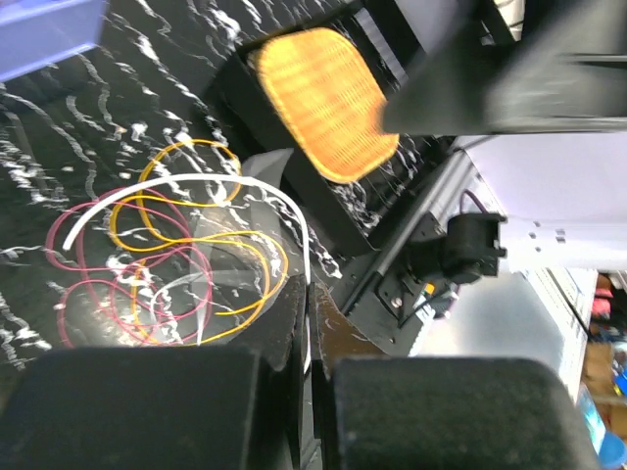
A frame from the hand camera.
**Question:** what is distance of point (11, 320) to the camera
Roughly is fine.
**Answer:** roughly 30 centimetres

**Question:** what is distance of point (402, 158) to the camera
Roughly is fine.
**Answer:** roughly 65 centimetres

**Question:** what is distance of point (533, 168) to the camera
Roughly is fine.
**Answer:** roughly 73 centimetres

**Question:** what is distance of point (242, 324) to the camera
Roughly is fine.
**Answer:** roughly 41 centimetres

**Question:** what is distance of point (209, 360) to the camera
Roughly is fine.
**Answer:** roughly 3 centimetres

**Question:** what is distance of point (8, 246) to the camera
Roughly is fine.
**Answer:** roughly 31 centimetres

